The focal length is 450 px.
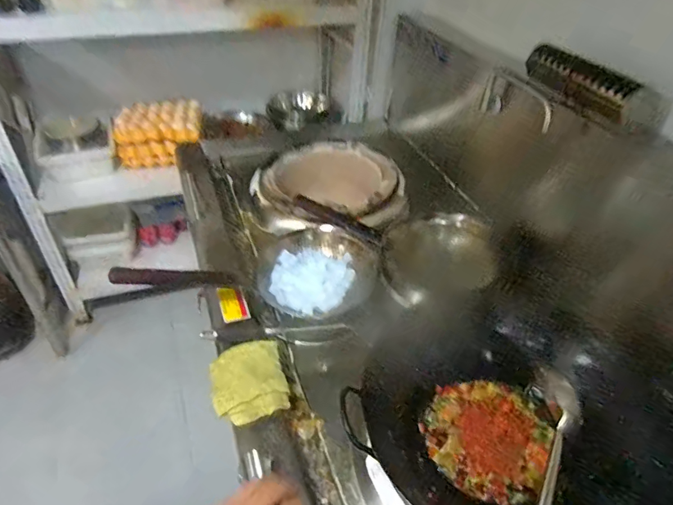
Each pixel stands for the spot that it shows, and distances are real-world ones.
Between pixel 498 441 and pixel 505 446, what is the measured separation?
11mm

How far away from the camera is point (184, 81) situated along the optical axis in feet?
5.370

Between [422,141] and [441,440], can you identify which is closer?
[441,440]

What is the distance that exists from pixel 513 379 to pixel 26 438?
169.7cm

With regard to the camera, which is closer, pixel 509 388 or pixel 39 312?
pixel 509 388

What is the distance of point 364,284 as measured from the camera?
3.113ft

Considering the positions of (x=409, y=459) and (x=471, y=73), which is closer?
(x=409, y=459)

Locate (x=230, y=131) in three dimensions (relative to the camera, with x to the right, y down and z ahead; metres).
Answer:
(-0.378, -0.432, 1.607)

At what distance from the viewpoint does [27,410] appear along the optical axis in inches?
63.18

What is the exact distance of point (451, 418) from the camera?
0.745m

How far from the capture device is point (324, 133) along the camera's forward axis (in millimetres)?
1649

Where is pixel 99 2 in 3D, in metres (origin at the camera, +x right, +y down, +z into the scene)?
(-0.629, -0.665, 1.194)

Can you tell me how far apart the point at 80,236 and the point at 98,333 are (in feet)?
1.215

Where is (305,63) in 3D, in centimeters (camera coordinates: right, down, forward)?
(-12.0, -72.0, 170.7)

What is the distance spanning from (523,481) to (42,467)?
5.593ft

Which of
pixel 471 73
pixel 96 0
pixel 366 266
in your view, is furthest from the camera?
pixel 471 73

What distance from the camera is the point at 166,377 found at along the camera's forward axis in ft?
5.661

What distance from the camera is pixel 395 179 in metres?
1.211

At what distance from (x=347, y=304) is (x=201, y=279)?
0.297 meters

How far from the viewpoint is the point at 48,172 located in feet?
4.624

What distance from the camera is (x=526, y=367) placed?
808 mm

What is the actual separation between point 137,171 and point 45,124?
29.3cm

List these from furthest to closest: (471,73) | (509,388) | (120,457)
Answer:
(120,457) → (471,73) → (509,388)
